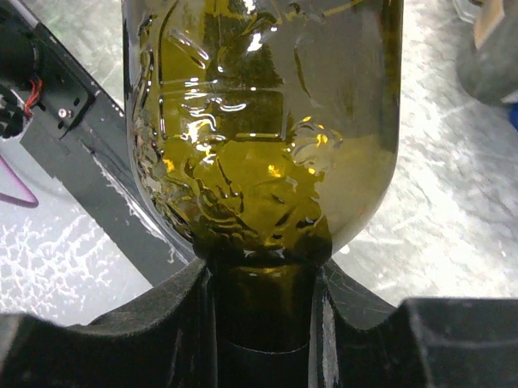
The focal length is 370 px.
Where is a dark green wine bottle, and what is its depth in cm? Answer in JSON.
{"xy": [263, 76], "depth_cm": 8.7}
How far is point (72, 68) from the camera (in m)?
0.422
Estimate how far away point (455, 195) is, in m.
0.331
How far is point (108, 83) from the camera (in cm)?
41.5
